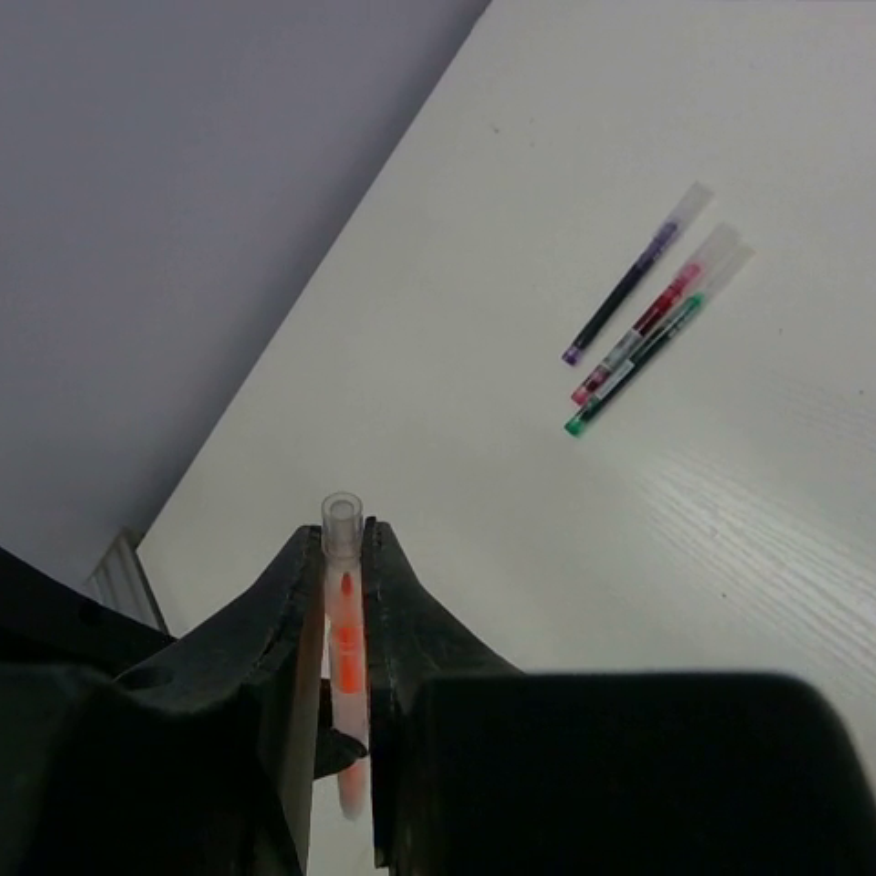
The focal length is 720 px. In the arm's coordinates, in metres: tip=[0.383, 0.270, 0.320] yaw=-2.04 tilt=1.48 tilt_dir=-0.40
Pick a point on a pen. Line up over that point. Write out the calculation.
Pen: at (699, 196)
Spot straight below the gripper: (347, 536)
Error right in the picture ≈ 0.057 m
Error up in the picture ≈ 0.321 m
Picture right, in the arm's axes = (cos(yaw), sin(yaw)) = (cos(-2.04), sin(-2.04)) = (-0.452, -0.892)
Picture up, in the arm's axes = (-sin(yaw), cos(yaw)) = (0.892, -0.452)
Move = error right * picture right + error up * picture up = 0.057 * (-0.452, -0.892) + 0.321 * (0.892, -0.452) = (0.261, -0.196) m
New position = tip + move = (0.383, 0.270) + (0.261, -0.196) = (0.644, 0.074) m
Distance to move = sqrt(0.261^2 + (-0.196)^2) = 0.326 m
Lined up to begin with (within 0.02 m)? 0.326 >= 0.02, so no
